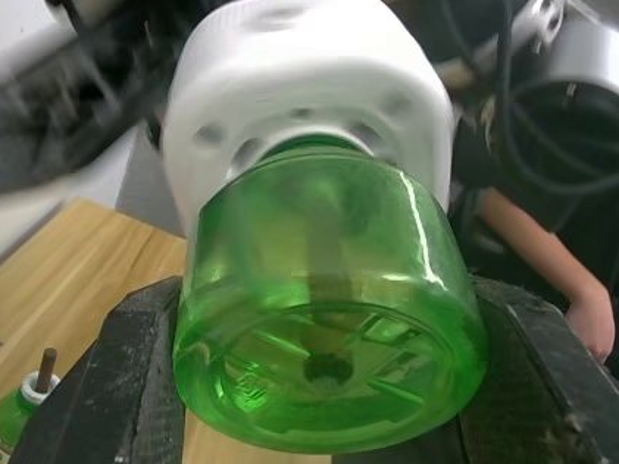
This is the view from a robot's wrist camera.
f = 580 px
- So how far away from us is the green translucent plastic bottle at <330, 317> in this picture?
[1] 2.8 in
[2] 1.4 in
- 1
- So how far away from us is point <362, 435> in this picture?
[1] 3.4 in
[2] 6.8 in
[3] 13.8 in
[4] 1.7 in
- 1
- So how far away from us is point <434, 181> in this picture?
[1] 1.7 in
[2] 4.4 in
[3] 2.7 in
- 2
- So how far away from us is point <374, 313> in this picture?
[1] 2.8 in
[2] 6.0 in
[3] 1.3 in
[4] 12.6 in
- 1
